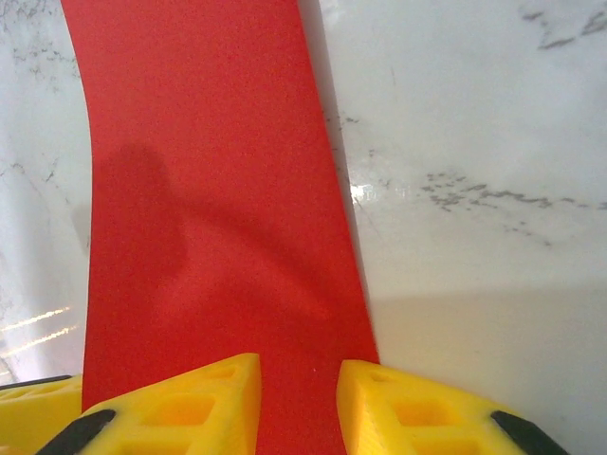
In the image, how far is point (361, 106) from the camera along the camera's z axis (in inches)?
2.88

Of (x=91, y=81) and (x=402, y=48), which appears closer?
(x=402, y=48)

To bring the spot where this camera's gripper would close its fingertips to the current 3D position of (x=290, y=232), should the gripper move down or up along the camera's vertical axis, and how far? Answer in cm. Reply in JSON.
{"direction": "up", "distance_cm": 3.6}

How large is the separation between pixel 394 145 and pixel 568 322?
42mm

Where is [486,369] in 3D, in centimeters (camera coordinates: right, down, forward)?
(3.5, 2.6, 7.0)

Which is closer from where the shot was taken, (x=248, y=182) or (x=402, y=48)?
(x=402, y=48)

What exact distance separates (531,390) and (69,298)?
210 millimetres

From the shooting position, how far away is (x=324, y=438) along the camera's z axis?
0.330 feet

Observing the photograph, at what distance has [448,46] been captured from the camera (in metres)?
0.06

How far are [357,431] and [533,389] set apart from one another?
3.6cm

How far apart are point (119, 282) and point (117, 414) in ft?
0.31

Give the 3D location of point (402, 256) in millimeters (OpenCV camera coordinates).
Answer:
(20, 5, 75)

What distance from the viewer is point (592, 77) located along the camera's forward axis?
5.2cm

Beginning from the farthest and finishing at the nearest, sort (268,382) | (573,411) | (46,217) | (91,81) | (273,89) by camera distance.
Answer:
(46,217) → (91,81) → (268,382) → (273,89) → (573,411)

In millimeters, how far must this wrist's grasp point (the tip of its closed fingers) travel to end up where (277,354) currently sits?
14

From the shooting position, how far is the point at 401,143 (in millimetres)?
70

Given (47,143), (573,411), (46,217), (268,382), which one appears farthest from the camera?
(46,217)

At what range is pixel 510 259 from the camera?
0.208 ft

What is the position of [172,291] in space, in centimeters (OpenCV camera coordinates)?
(-4.5, 2.1, 12.9)

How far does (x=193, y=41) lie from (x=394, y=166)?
0.06m

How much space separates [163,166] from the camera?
117 millimetres

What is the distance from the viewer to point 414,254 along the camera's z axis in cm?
7.3

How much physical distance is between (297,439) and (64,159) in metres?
0.15

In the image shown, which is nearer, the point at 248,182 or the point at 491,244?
the point at 491,244

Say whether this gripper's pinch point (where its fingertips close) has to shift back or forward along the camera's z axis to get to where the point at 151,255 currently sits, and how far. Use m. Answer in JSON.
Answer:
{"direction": "forward", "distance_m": 0.038}

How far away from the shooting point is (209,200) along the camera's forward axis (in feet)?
0.35

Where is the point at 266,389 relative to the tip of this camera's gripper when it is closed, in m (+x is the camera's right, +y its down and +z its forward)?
(-0.012, 0.011, 0.018)
